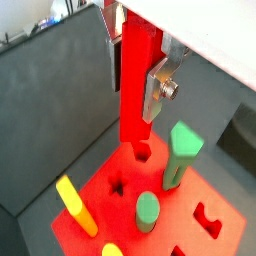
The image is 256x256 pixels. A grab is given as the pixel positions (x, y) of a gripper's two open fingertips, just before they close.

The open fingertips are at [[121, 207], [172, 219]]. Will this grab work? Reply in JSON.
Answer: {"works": true}

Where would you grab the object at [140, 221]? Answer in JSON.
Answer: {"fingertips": [[130, 206], [163, 223]]}

